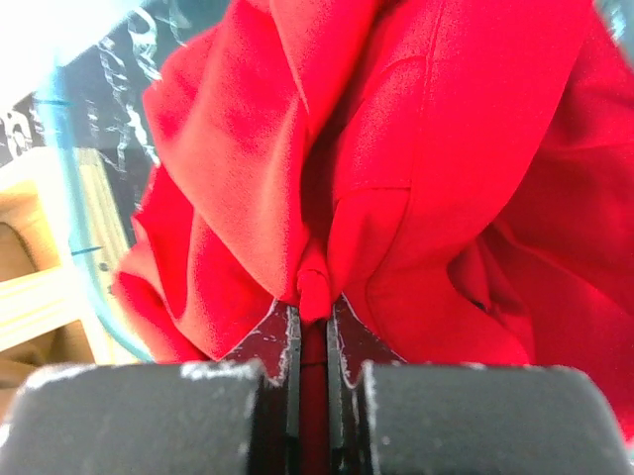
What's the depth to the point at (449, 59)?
Depth: 120 millimeters.

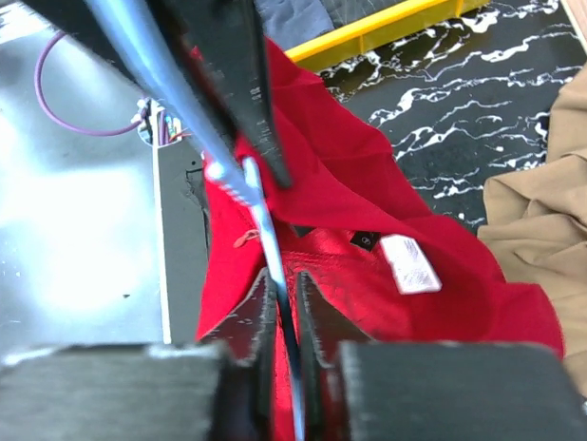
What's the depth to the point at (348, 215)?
Depth: 163 millimeters.

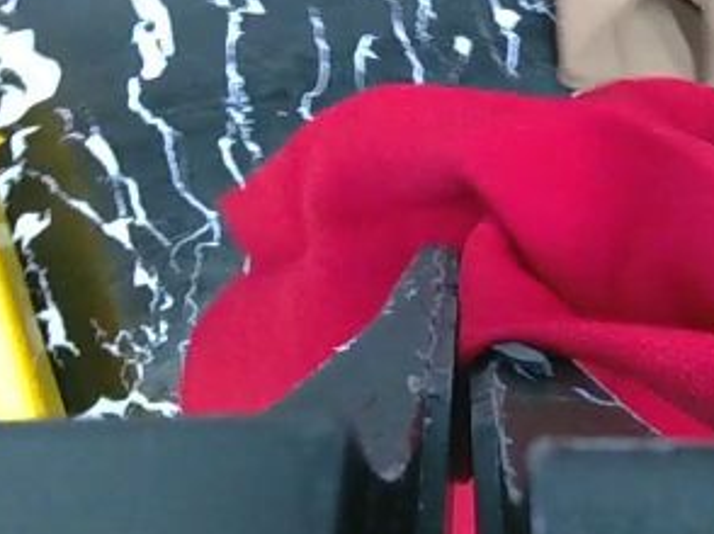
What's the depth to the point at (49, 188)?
Depth: 378 millimeters.

